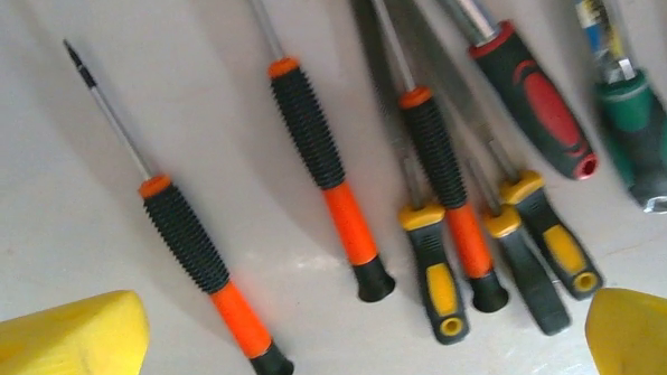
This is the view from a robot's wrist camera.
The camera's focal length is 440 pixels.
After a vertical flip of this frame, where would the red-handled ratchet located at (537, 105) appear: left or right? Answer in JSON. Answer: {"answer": "right"}
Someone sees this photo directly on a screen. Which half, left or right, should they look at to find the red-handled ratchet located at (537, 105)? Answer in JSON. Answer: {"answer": "right"}
